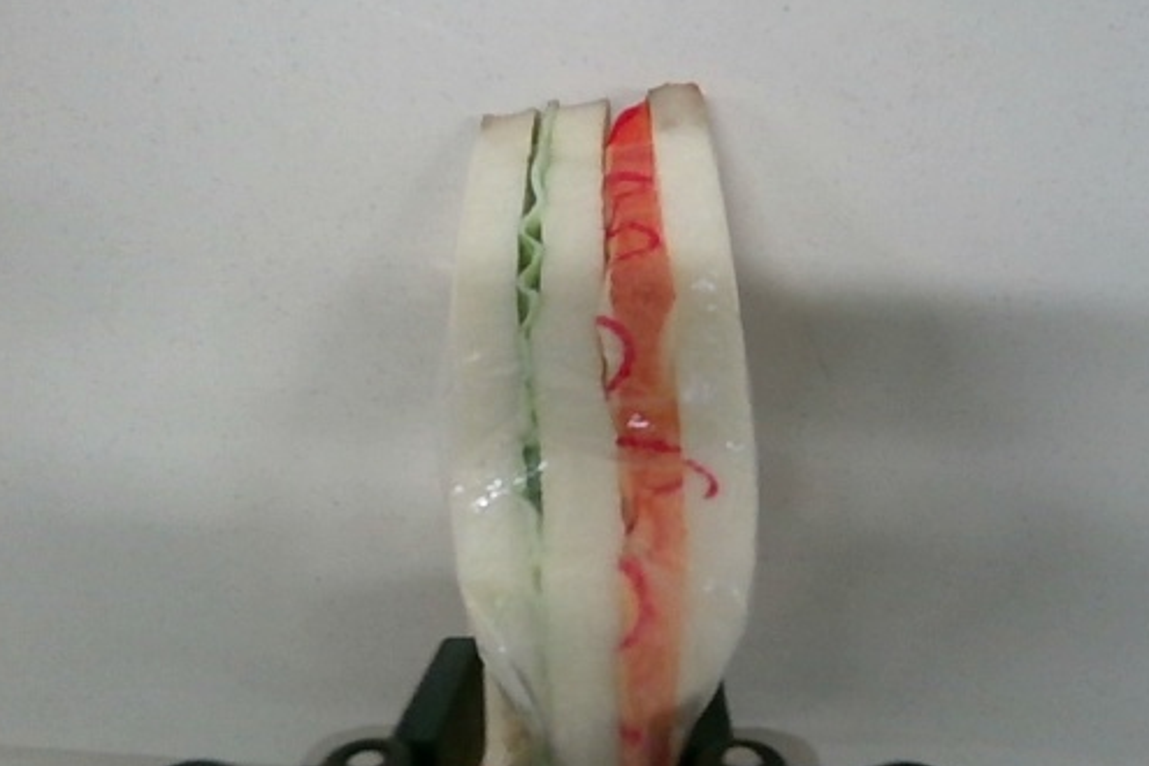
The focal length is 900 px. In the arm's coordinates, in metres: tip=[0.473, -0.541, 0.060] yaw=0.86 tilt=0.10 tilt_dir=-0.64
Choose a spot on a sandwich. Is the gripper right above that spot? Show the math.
Sandwich: pixel (600, 502)
Where the gripper would land: (582, 685)
Error right in the image ~ 0.005 m
Error up in the image ~ 0.045 m
Image right, in the arm's axes = (cos(yaw), sin(yaw)) = (cos(0.86), sin(0.86)) = (0.652, 0.758)
Image up, in the arm's axes = (-sin(yaw), cos(yaw)) = (-0.758, 0.652)
Move = error right * image right + error up * image up = 0.005 * (0.652, 0.758) + 0.045 * (-0.758, 0.652) = (-0.031, 0.033) m
New position = tip + move = (0.473, -0.541) + (-0.031, 0.033) = (0.442, -0.508) m
Distance to move = sqrt((-0.031)**2 + 0.033**2) = 0.045 m
Lined up (within 0.02 m)? 0.045 >= 0.02, so no
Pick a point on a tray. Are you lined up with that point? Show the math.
Tray: pixel (182, 293)
Where the gripper would land: (582, 685)
Error right in the image ~ -0.091 m
Error up in the image ~ 0.064 m
Image right, in the arm's axes = (cos(yaw), sin(yaw)) = (cos(0.86), sin(0.86)) = (0.652, 0.758)
Image up, in the arm's axes = (-sin(yaw), cos(yaw)) = (-0.758, 0.652)
Move = error right * image right + error up * image up = -0.091 * (0.652, 0.758) + 0.064 * (-0.758, 0.652) = (-0.108, -0.027) m
New position = tip + move = (0.473, -0.541) + (-0.108, -0.027) = (0.365, -0.568) m
Distance to move = sqrt((-0.108)**2 + (-0.027)**2) = 0.111 m
Lined up (within 0.02 m)? 0.111 >= 0.02, so no
